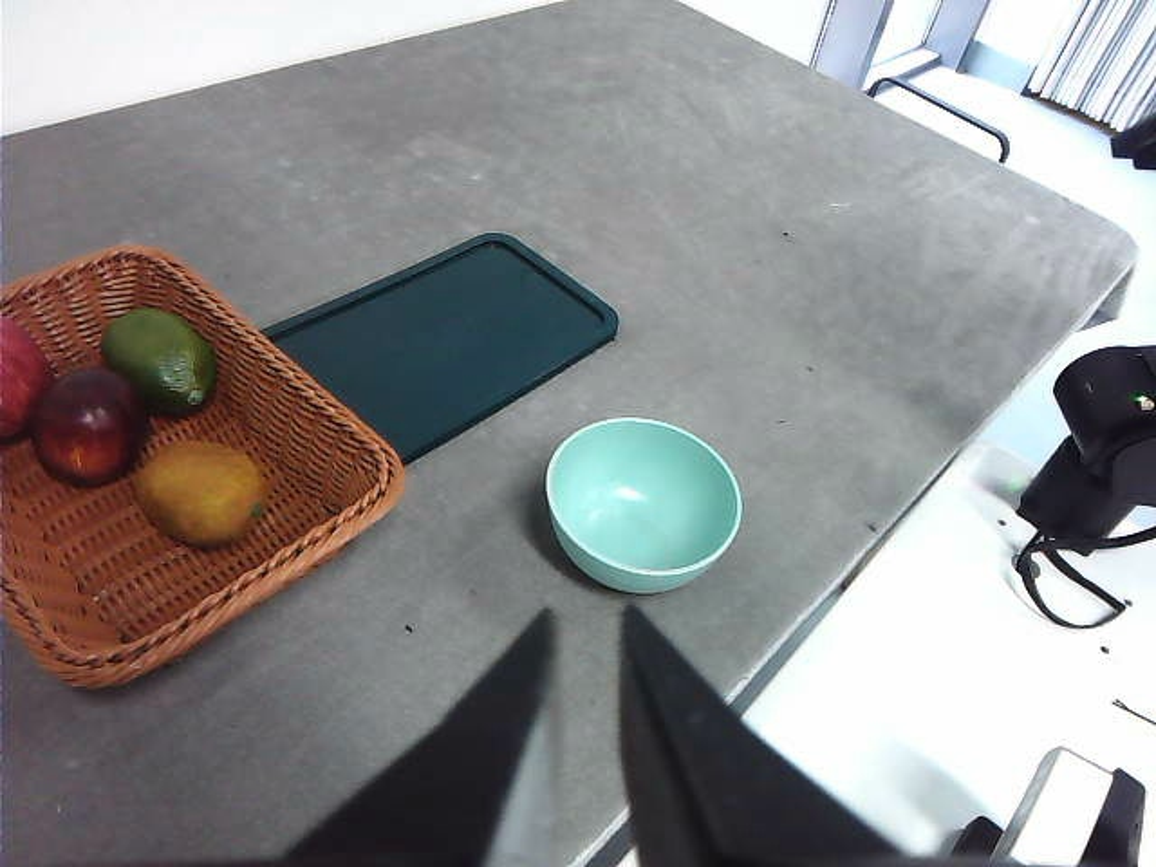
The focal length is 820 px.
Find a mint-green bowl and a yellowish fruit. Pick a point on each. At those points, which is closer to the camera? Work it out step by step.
Mint-green bowl: at (642, 501), depth: about 54.7 cm
Yellowish fruit: at (199, 494), depth: about 44.4 cm
Comparison: 44.4 < 54.7
Closer to the camera: yellowish fruit
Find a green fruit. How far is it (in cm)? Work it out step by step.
Location: (161, 358)
Edge pixels: (124, 315), (203, 404)
Apparent size = sqrt((203 - 124)^2 + (404 - 315)^2) = 119 px
Real size: about 7.5 cm
Distance from the camera = focal length * real size / apparent size = 820 * 7.5 / 119 = 51.7 cm
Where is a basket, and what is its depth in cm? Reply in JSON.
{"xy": [107, 596], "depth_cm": 44.4}
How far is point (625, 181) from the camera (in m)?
0.838
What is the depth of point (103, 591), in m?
0.447
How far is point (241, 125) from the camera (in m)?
0.802
